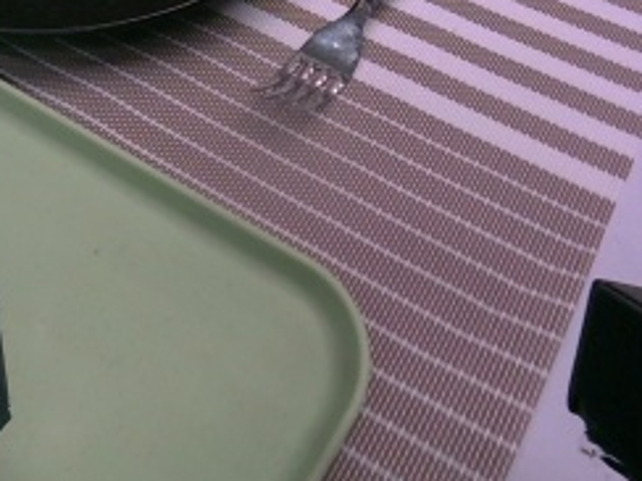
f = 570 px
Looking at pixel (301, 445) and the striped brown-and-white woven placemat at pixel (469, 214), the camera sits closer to pixel (301, 445).
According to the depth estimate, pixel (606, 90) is 24.3 cm from the camera.
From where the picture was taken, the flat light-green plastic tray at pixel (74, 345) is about 16.2 cm away.
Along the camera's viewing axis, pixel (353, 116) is 22.0 cm out.
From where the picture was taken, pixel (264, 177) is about 20.2 cm away.
